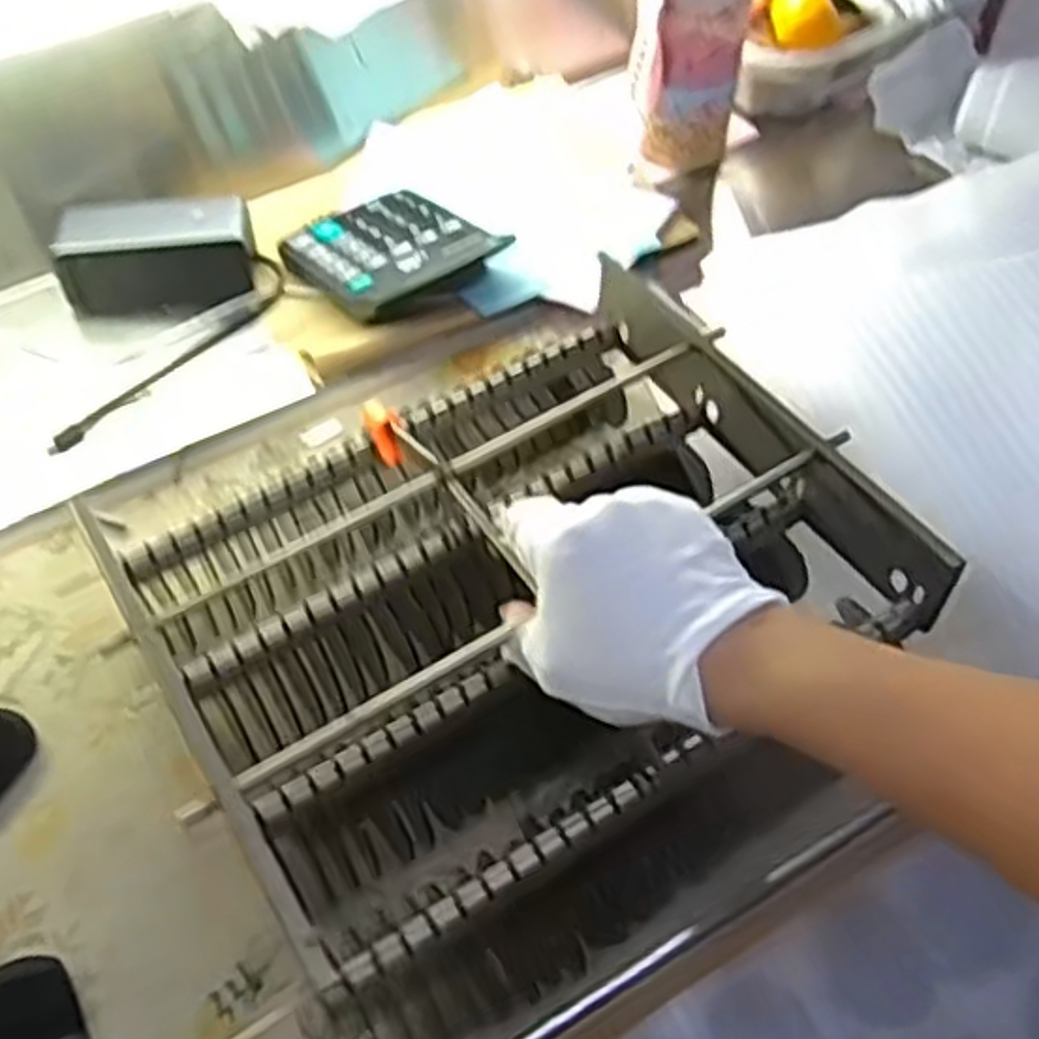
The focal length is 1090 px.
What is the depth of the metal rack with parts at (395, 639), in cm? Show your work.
Endpoints: (202, 769), (845, 436)
Real size ≈ 34.0 cm
Size in the image = sqrt((845 - 202)^2 + (769 - 436)^2) = 724 px
Depth = focal length * real size / size in the image = 1090 * 34.0 / 724 = 51.2 cm
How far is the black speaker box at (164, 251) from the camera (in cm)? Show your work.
Endpoints: (52, 263), (255, 249)
Real size ≈ 13.9 cm
Size in the image = sqrt((255 - 52)^2 + (263 - 249)^2) = 203 px
Depth = focal length * real size / size in the image = 1090 * 13.9 / 203 = 74.6 cm
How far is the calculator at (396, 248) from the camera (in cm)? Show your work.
Endpoints: (278, 249), (512, 239)
Real size ≈ 16.3 cm
Size in the image = sqrt((512 - 278)^2 + (249 - 239)^2) = 234 px
Depth = focal length * real size / size in the image = 1090 * 16.3 / 234 = 75.9 cm
